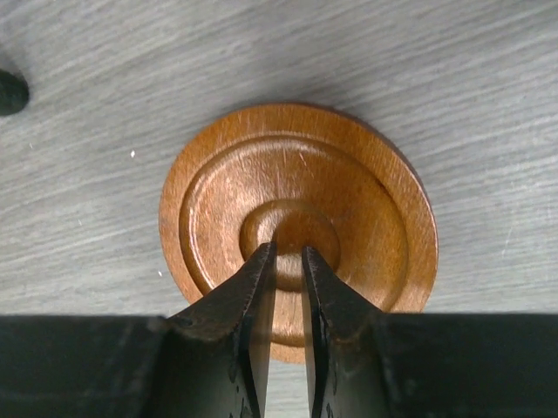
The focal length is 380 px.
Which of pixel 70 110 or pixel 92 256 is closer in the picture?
pixel 70 110

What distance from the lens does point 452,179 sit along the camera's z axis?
0.425 feet

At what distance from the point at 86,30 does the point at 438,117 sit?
0.448 feet

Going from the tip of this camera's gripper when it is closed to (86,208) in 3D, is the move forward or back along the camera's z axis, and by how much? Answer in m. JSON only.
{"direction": "forward", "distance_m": 0.031}

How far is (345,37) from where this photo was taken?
124 millimetres

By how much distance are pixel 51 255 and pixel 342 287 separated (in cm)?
16.8

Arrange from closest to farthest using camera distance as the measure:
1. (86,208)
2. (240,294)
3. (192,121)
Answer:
(240,294) → (192,121) → (86,208)

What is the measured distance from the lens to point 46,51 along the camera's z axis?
0.516 ft

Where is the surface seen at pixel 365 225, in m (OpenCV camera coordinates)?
(0.031, 0.006, 0.134)

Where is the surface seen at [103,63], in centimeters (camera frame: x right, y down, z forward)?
(-7.0, -5.8, 15.2)

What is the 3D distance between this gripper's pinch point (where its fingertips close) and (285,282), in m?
0.01

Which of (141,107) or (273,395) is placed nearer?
(141,107)

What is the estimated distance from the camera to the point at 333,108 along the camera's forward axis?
0.13 metres

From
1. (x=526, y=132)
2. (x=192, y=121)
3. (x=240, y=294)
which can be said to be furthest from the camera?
(x=192, y=121)

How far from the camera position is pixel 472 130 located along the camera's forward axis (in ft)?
0.40

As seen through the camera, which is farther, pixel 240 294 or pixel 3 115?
pixel 3 115

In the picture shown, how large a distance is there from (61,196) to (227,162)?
95 millimetres

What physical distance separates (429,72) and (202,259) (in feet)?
0.37

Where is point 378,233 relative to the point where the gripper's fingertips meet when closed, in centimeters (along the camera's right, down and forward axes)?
(3.3, -0.9, -1.6)

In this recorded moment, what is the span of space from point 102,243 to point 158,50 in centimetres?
9.6

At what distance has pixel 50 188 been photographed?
0.599ft

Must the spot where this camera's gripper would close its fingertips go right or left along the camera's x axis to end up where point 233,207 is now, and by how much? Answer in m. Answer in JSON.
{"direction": "left", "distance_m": 0.020}

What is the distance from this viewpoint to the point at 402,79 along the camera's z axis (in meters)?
0.12

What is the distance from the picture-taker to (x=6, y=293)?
220 millimetres

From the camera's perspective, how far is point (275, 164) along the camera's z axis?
136 millimetres

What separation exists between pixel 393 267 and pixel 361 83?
0.07 m

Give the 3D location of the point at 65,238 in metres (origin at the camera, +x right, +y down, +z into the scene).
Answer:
(-0.106, 0.015, 0.191)
